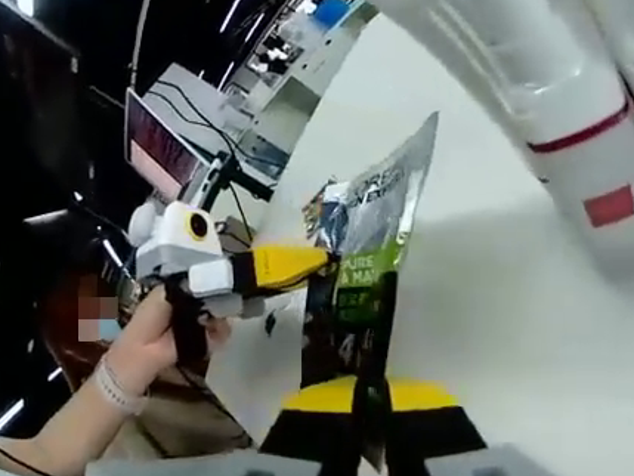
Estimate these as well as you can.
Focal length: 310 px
### Depth reading at point (x=327, y=257)? Round it.
20 centimetres

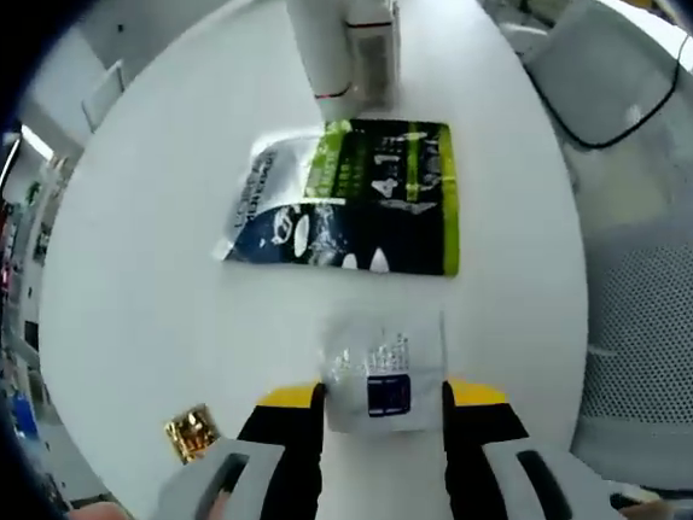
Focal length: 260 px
### Depth reading at point (x=237, y=391)? Round it.
14 centimetres

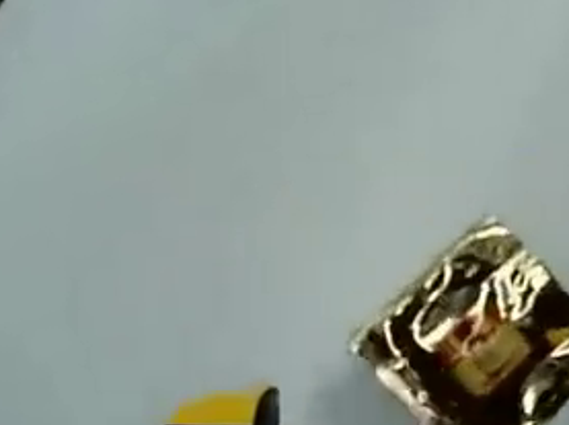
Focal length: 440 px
### Depth reading at the crinkled gold foil sachet @ (x=485, y=345)? Round it.
12 centimetres

